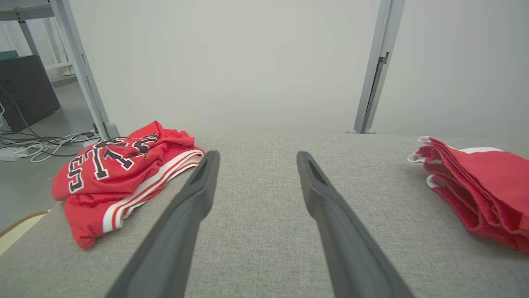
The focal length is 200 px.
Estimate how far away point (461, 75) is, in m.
0.60
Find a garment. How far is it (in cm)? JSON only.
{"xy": [120, 171], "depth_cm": 23.8}
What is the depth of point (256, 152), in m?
0.36
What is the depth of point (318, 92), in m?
0.67
